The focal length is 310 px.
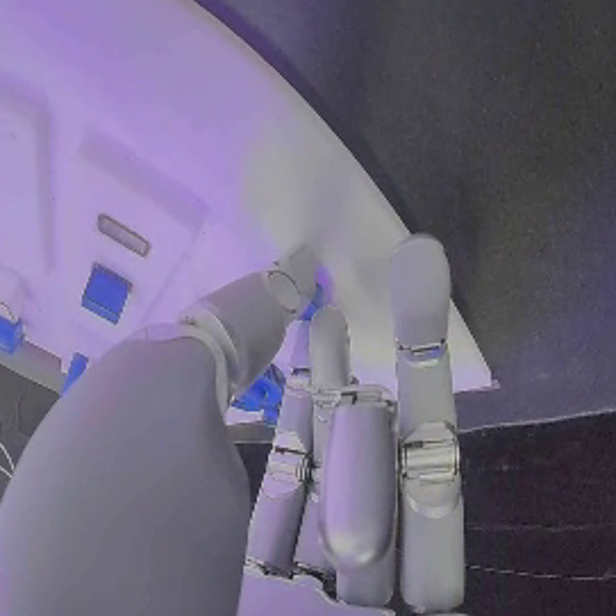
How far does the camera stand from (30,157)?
0.273 feet

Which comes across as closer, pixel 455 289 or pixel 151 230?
pixel 151 230

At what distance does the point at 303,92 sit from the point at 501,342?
123 mm

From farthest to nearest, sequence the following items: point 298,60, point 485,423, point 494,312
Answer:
point 485,423
point 494,312
point 298,60

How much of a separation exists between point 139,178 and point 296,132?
56mm

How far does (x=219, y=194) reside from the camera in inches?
4.20

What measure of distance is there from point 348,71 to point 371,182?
0.03 metres

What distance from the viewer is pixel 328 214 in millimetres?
110

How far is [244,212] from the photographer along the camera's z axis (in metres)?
0.11

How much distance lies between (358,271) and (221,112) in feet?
0.23

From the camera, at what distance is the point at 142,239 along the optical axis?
4.46 inches

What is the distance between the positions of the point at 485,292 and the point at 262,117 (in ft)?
0.34

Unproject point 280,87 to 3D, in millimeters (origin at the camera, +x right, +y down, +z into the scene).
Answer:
(-5, -51, 82)

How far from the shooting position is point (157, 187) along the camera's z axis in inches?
3.99

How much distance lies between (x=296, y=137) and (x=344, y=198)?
23mm

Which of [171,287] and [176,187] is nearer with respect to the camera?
[176,187]

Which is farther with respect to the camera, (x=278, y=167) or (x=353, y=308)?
(x=353, y=308)

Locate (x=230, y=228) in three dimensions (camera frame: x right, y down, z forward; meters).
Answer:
(-0.029, -0.025, 0.118)

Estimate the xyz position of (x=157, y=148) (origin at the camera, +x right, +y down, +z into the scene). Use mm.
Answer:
(-47, -45, 93)

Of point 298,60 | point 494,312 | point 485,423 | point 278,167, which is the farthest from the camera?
point 485,423

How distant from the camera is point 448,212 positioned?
10.6 centimetres

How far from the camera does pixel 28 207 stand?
0.334 feet

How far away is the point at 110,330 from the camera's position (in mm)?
196
